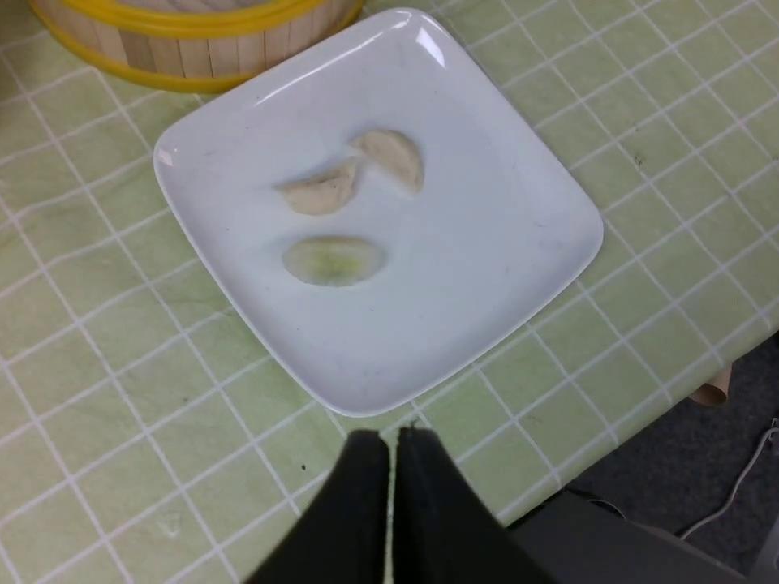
[INFO] the plate @ (492, 240) measured width (inches): 9
[INFO] the pale green dumpling @ (337, 262) tip-to-tip length (inches): 3
[INFO] the plate @ (492, 240) depth (inches): 19
